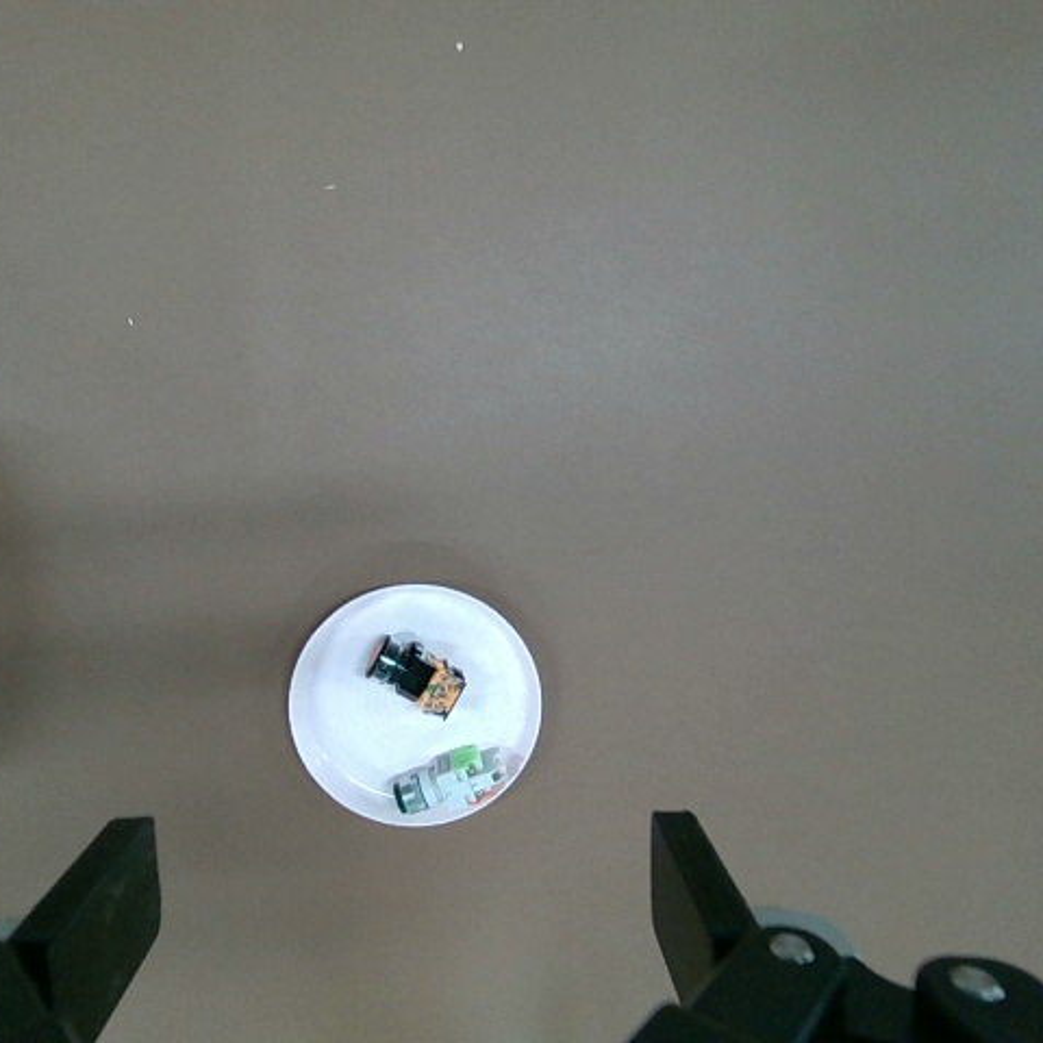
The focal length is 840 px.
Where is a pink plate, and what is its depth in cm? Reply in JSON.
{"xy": [344, 729], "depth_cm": 62.8}
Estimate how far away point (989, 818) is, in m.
0.665
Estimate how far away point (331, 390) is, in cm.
59.9
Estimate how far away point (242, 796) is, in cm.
63.7
